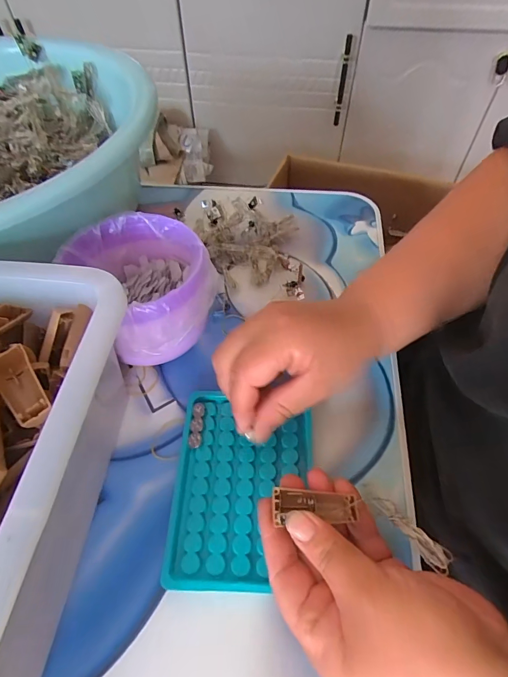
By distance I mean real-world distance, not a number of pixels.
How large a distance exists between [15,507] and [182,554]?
11.8 cm

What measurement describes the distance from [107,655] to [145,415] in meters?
0.15

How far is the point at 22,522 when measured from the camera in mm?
161

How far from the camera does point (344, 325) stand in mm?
247

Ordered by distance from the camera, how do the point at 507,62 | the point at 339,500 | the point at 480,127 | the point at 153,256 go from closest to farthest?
the point at 339,500 < the point at 153,256 < the point at 507,62 < the point at 480,127

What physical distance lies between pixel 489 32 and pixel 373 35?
0.22 meters

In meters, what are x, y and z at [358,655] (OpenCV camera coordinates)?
(0.046, 0.139, 0.170)

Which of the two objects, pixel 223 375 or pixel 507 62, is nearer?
pixel 223 375

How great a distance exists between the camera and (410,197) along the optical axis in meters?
0.70

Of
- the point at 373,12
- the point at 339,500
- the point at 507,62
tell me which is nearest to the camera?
the point at 339,500

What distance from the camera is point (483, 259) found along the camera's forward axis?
10.79 inches

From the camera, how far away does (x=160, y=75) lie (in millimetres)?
918

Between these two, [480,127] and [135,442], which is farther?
[480,127]

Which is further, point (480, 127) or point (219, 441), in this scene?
point (480, 127)

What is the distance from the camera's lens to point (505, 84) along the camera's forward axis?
0.84m

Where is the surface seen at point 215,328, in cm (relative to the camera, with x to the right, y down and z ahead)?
(-3.6, -1.0, 36.7)

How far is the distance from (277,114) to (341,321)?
2.942ft

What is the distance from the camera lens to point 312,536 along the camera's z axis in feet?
0.69

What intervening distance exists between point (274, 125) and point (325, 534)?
1.00m

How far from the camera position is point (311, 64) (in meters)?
0.85

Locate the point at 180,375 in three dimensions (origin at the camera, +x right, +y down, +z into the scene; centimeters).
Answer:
(-6.3, 3.2, 33.0)

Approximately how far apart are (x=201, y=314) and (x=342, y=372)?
11.8 cm

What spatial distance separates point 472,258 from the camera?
10.94 inches
